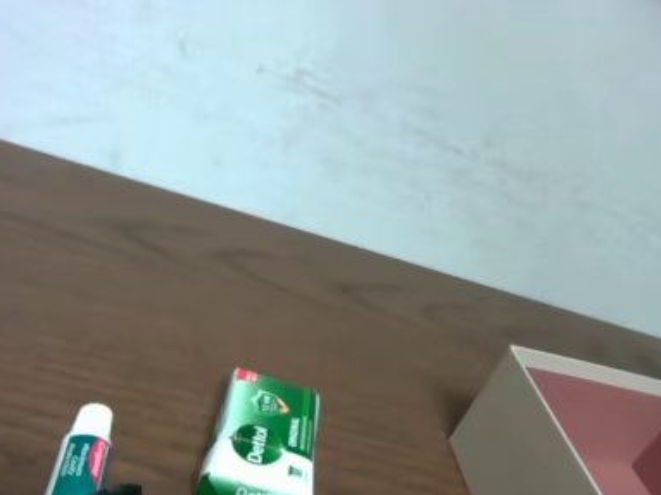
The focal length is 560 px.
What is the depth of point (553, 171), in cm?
63.2
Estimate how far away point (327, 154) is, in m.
0.568
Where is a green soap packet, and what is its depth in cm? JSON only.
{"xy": [256, 468], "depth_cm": 28.4}
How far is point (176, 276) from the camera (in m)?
0.441
